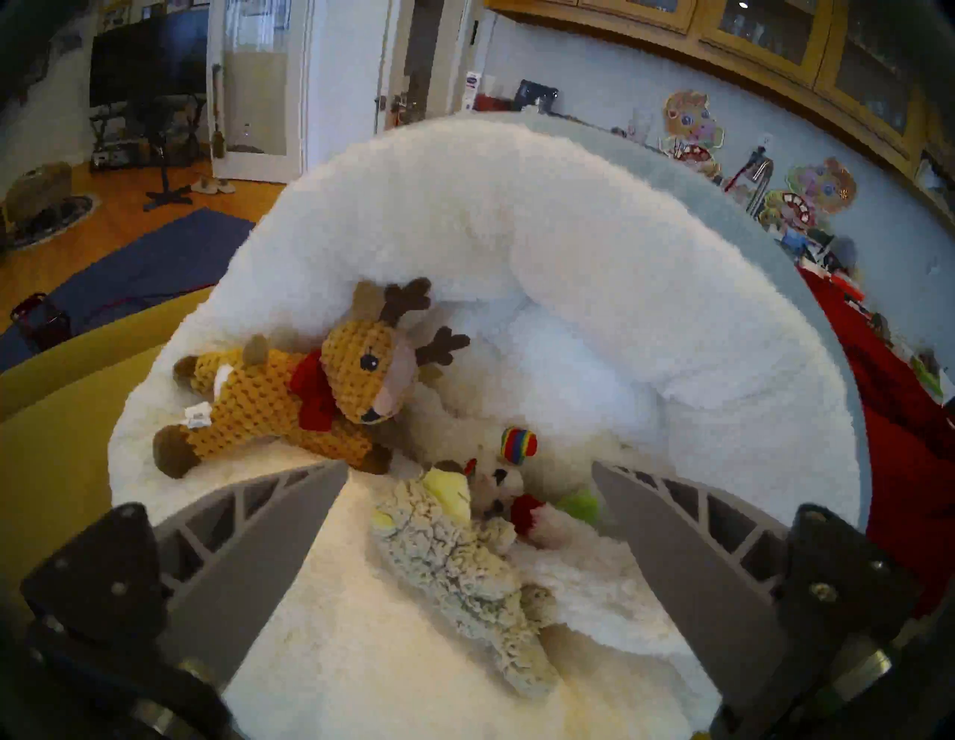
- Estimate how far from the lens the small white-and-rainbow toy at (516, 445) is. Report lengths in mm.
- Somewhere near 308 millimeters.
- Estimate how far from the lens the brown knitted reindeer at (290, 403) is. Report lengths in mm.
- Somewhere near 223 millimeters.
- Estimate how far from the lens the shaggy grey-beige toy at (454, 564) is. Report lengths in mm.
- Somewhere near 180 millimeters.
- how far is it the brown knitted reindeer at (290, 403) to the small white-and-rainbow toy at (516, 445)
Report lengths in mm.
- Close to 180 millimeters.
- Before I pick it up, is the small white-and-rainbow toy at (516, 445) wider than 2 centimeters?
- Yes
